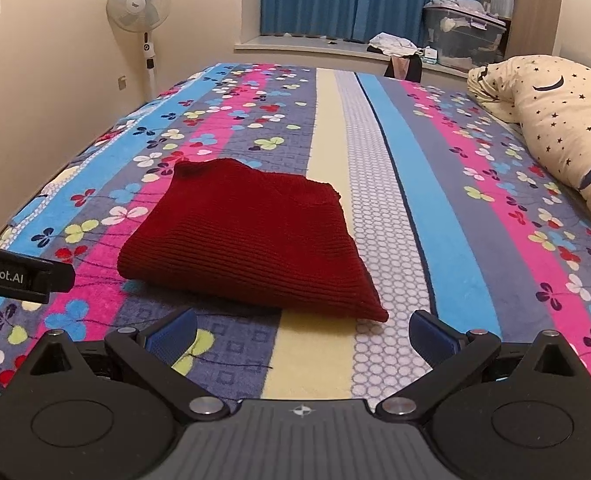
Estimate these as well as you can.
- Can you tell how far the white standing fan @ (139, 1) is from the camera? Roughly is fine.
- 142 cm
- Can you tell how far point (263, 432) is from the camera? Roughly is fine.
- 5 cm
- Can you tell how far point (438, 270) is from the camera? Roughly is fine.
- 48 cm
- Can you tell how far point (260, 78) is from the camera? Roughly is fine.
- 133 cm
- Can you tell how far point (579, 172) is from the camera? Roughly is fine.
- 65 cm
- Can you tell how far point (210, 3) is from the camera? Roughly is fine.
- 172 cm
